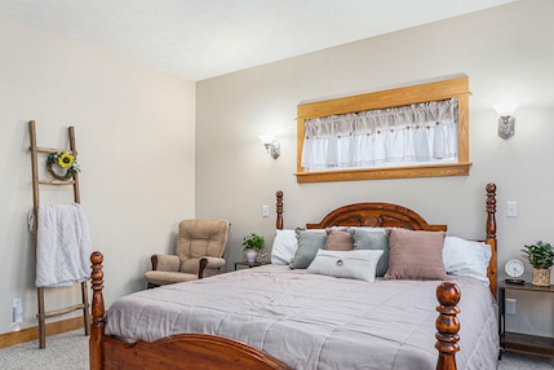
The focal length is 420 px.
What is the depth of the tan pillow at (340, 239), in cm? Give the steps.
Endpoints: (325, 241), (353, 241)
Physical size ≈ 24.4 cm
Size in pixels = 353 - 325 = 28 px
Depth = focal length · physical size / size in pixels = 420 · 24.4 / 28 = 366.0 cm
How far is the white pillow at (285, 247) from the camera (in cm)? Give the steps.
Endpoints: (283, 229), (283, 265)
Physical size ≈ 35.3 cm
Size in pixels = 265 - 229 = 36 px
Depth = focal length · physical size / size in pixels = 420 · 35.3 / 36 = 411.8 cm
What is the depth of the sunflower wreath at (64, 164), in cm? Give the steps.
Endpoints: (45, 166), (79, 166)
Physical size ≈ 31.6 cm
Size in pixels = 79 - 45 = 34 px
Depth = focal length · physical size / size in pixels = 420 · 31.6 / 34 = 390.4 cm
